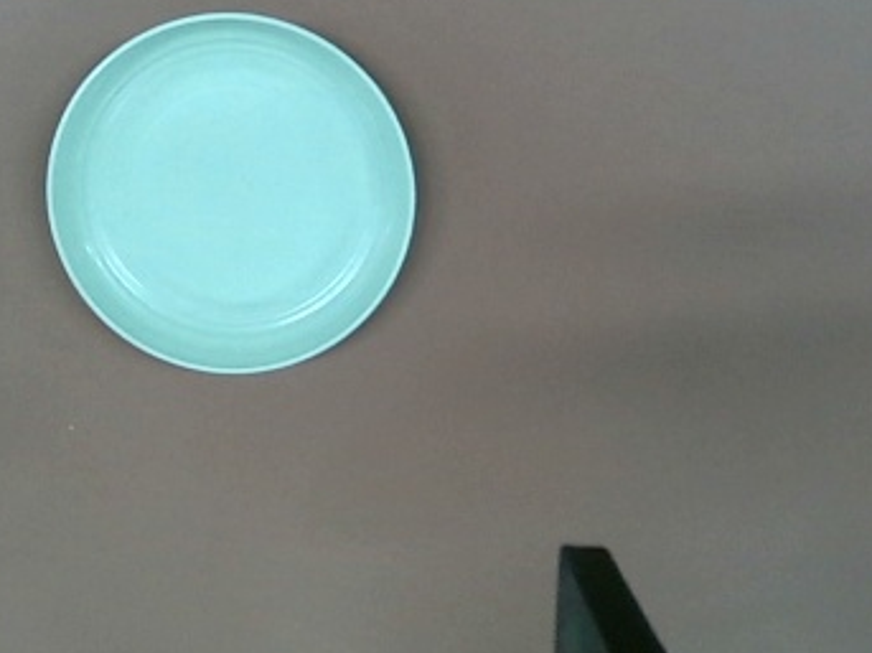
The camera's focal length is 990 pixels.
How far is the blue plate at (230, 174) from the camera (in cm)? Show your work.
Real span ≈ 19.9 cm
Edges: (47, 193), (413, 193)
Span in the image = 413 - 47 = 366 px
Distance = focal length × real span / span in the image = 990 × 19.9 / 366 = 53.8 cm
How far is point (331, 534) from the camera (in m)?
0.604
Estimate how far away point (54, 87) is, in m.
0.544
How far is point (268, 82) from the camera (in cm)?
53.7
